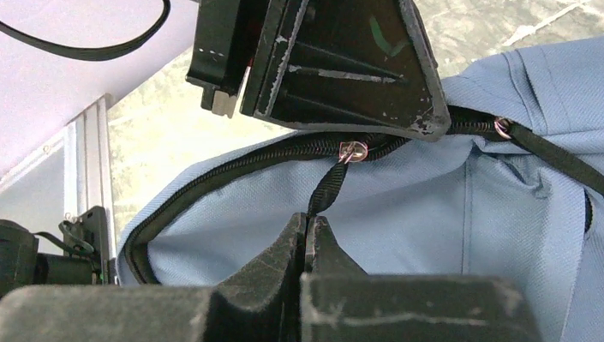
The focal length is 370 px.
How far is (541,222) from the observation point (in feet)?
0.535

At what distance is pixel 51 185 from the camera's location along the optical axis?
1.924 ft

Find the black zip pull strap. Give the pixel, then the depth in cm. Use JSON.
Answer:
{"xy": [328, 187], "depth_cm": 16.0}

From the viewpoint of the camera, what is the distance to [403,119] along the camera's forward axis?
14.5 centimetres

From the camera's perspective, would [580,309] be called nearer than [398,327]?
No

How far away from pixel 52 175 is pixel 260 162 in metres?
0.565

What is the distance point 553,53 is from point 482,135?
0.064 meters

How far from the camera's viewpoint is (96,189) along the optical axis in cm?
53.0

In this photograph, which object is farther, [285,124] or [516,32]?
[516,32]

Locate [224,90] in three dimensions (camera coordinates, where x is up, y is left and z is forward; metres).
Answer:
(0.025, 0.023, 0.116)

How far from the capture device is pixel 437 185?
188 millimetres

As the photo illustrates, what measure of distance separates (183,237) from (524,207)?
16.0cm

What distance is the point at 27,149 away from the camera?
644mm

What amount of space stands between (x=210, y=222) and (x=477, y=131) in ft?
0.409

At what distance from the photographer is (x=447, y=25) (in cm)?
35.3

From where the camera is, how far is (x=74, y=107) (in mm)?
606

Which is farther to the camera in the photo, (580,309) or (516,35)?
(516,35)

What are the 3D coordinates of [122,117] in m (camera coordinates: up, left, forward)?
(0.078, 0.263, 0.563)
